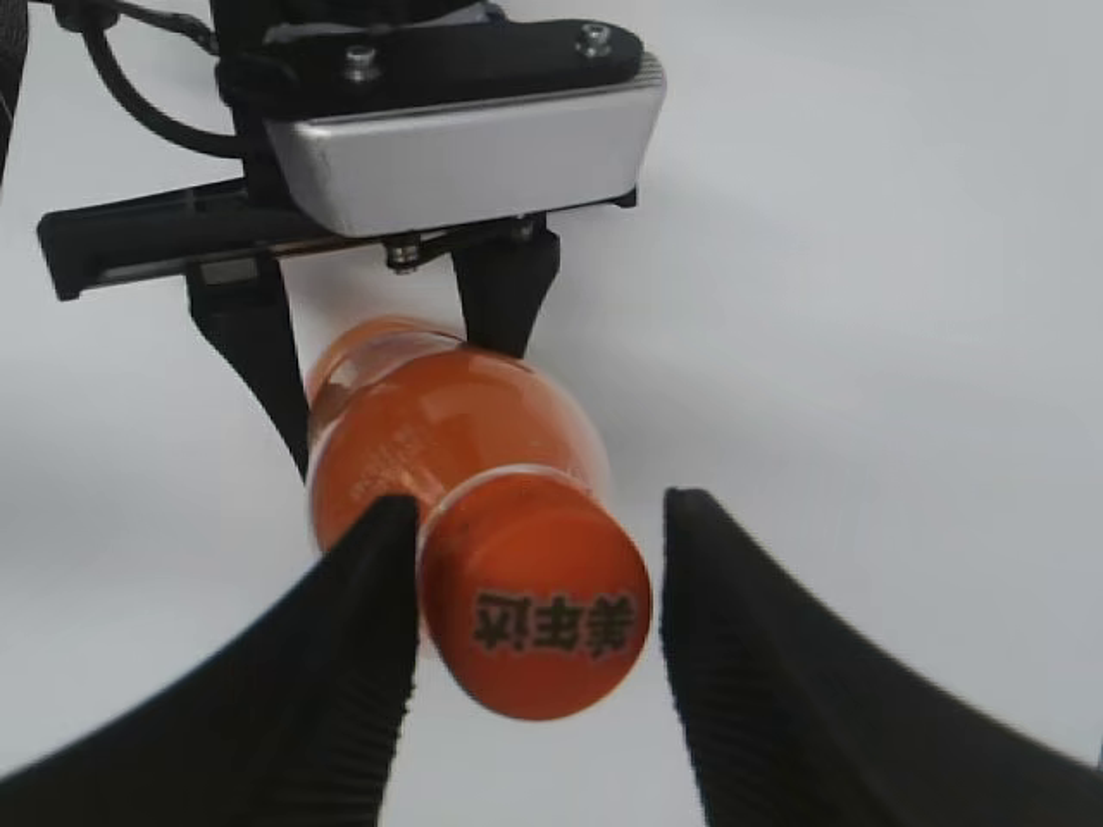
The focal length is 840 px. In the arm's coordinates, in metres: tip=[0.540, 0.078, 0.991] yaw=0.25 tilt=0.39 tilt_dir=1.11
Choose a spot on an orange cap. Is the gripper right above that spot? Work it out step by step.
Orange cap: pixel (535, 578)
Spot straight below the gripper: (547, 559)
Offset right in the image ≈ -0.006 m
Offset up in the image ≈ 0.002 m
Image right, in the arm's axes = (cos(yaw), sin(yaw)) = (cos(0.25), sin(0.25)) = (0.969, 0.247)
Image up, in the arm's axes = (-sin(yaw), cos(yaw)) = (-0.247, 0.969)
Move = offset right × image right + offset up × image up = -0.006 × (0.969, 0.247) + 0.002 × (-0.247, 0.969) = (-0.006, 0.000) m
New position = tip + move = (0.540, 0.078) + (-0.006, 0.000) = (0.534, 0.078) m
Length of the move = √((-0.006)² + 0.000²) = 0.006 m
Lined up (within 0.02 m)? 0.006 < 0.02, so yes
